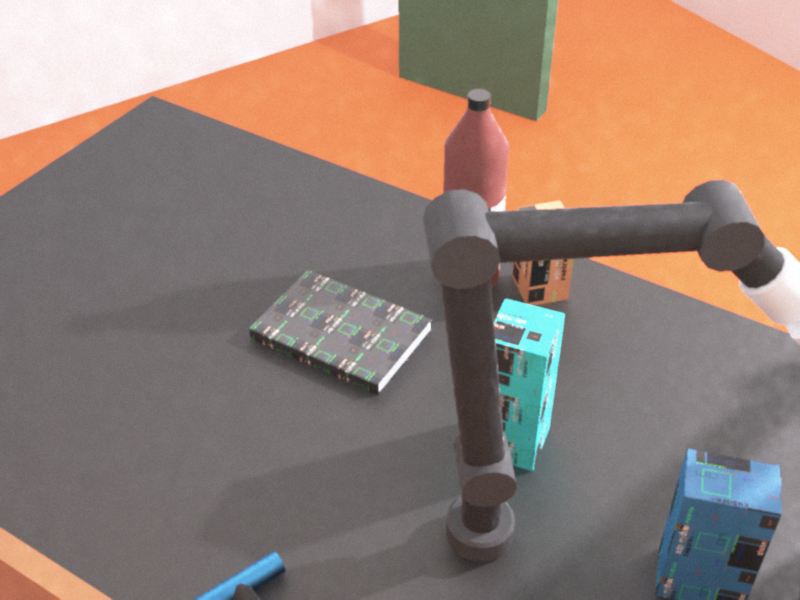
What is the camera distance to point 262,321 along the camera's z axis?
4.793 feet

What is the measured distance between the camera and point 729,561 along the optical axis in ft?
3.570

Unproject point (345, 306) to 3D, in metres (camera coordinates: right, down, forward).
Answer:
(-0.078, 0.009, 1.483)

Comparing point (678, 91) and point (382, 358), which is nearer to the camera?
point (382, 358)

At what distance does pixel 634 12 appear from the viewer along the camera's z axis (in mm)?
4099

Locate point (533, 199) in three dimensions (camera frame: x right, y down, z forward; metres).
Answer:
(0.413, -0.311, 3.206)

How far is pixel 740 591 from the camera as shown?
1.118 metres

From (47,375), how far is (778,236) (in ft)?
7.599

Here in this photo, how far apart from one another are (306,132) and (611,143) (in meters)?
1.016

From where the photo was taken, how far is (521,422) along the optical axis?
4.059 ft

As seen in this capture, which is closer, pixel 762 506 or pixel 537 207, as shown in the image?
pixel 762 506

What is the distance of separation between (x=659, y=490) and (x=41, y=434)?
0.785 meters

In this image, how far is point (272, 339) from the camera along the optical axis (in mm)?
1436

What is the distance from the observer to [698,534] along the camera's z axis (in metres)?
1.071

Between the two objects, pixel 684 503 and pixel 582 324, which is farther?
pixel 582 324

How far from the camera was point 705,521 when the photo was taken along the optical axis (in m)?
1.055

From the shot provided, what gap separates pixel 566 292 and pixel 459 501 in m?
0.422
